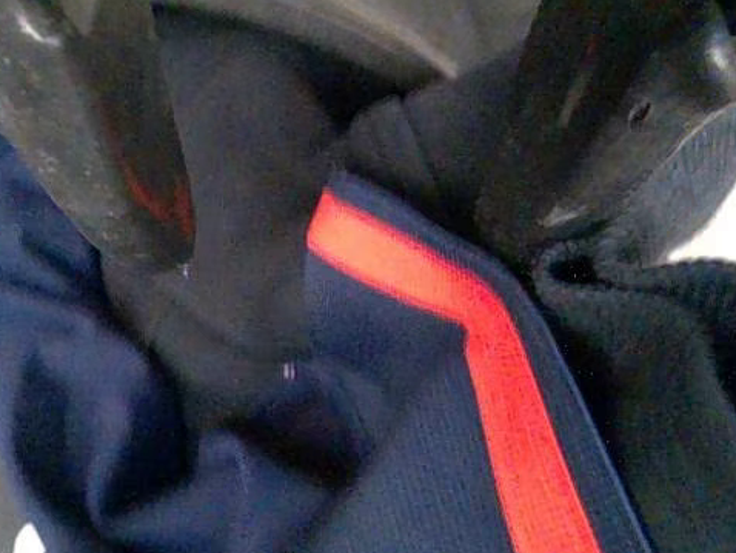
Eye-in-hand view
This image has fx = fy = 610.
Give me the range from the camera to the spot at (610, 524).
~7.7 centimetres

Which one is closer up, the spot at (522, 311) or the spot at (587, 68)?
the spot at (587, 68)

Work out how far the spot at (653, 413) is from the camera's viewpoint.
~8.3 centimetres

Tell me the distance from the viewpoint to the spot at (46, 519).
~12.5 centimetres

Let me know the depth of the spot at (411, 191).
~11.7 centimetres

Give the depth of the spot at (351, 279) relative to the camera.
~11.4 centimetres

